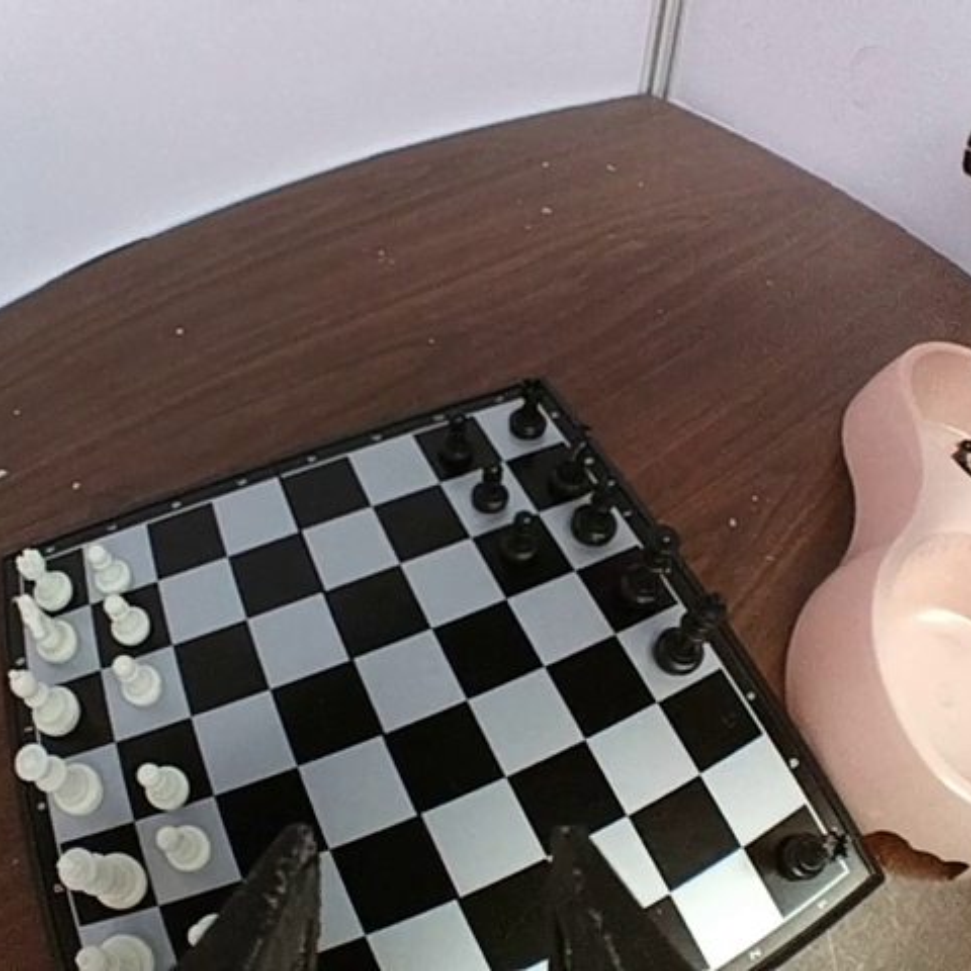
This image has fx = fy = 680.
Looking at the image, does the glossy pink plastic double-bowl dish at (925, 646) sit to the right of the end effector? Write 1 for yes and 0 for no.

1

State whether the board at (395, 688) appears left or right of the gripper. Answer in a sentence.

To center on the board, the arm must translate left.

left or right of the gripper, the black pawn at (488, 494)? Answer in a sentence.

To line up with the black pawn at (488, 494), the gripper must shift right.

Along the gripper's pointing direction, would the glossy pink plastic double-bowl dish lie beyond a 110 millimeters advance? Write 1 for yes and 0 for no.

1

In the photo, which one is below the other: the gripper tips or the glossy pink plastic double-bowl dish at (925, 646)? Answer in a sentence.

The gripper tips appear below the glossy pink plastic double-bowl dish at (925, 646) in the photo.

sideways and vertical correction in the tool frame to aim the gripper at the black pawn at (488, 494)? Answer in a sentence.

To center the black pawn at (488, 494) on the tool axis, the gripper moves 21 millimeters to the right and 26 millimeters down.

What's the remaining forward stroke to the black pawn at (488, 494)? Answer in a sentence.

Counting only the direction the gripper points, the black pawn at (488, 494) is ahead of the jaw tips by 199 millimeters.

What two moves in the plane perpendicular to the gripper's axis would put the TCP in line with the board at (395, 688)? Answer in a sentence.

The alignment correction needed for the board at (395, 688) in the tool frame is 15 millimeters to the left and 72 millimeters down.

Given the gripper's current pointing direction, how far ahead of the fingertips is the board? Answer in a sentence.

The remaining forward travel before the fingers are even with the board is 128 millimeters.

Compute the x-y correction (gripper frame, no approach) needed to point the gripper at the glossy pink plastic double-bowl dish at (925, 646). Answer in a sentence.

To line the gripper up with the glossy pink plastic double-bowl dish at (925, 646) in its own frame, it should move 224 millimeters to the right and 75 millimeters down.

